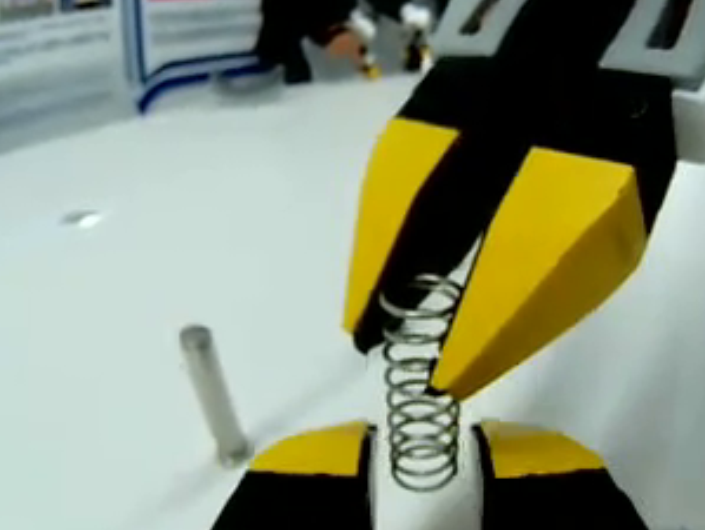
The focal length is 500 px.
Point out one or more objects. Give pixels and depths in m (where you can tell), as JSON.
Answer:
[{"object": "spring", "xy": [423, 411]}, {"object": "upright pin", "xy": [213, 396], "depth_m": 0.168}]

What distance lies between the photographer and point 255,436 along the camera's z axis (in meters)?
0.20

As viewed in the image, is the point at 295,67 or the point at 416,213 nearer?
the point at 416,213

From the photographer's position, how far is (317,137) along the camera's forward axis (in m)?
0.68

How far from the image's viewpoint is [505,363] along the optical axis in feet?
0.27

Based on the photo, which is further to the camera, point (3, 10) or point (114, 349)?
point (3, 10)

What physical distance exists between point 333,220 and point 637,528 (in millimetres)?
353

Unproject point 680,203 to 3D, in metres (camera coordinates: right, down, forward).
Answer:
(0.291, -0.046, 0.375)

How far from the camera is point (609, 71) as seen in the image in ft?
0.26

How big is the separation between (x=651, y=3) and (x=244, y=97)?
1015 mm

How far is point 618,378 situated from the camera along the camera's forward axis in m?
0.20

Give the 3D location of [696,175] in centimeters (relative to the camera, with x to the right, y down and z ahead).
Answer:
(37.0, -8.6, 44.2)

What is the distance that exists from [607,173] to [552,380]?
16.0 centimetres

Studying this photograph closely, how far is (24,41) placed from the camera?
5.304ft

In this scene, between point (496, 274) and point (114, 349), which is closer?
point (496, 274)

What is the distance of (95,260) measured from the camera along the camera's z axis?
35.3 cm

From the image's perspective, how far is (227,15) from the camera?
2374 mm

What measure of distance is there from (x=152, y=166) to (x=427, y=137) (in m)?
0.59
